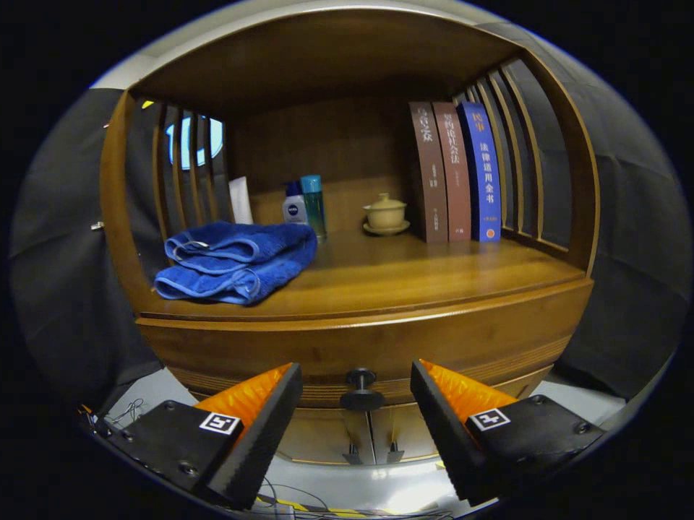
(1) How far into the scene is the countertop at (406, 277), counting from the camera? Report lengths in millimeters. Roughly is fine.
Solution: 234
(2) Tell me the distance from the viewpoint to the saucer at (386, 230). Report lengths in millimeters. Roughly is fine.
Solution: 415
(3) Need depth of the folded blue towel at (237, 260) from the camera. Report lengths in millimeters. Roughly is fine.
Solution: 239
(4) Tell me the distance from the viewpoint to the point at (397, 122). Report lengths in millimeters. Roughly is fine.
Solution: 429
